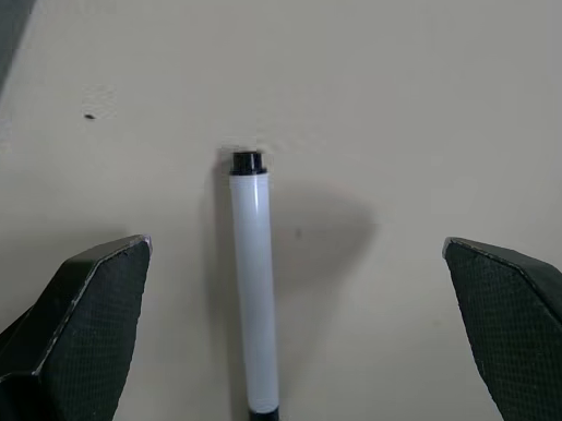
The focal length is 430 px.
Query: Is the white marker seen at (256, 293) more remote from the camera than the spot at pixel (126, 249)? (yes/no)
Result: Yes
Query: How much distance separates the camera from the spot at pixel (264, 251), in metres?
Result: I'd estimate 0.11 m.
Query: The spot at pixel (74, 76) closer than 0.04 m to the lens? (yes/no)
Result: No
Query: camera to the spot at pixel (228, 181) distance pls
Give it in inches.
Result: It's about 5 in away.
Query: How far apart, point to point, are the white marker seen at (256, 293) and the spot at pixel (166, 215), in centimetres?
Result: My estimate is 3 cm.
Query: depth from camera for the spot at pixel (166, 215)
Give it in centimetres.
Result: Around 11 cm.
